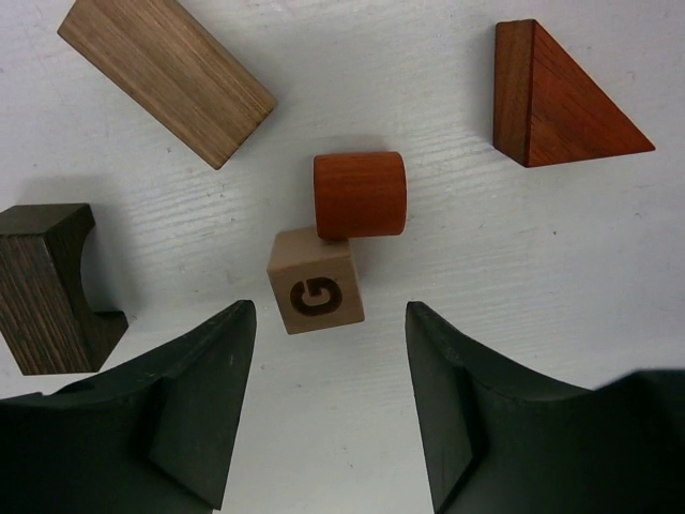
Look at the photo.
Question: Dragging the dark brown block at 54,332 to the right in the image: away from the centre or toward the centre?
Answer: toward the centre

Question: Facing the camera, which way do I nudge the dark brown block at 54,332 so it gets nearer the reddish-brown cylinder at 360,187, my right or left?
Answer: left

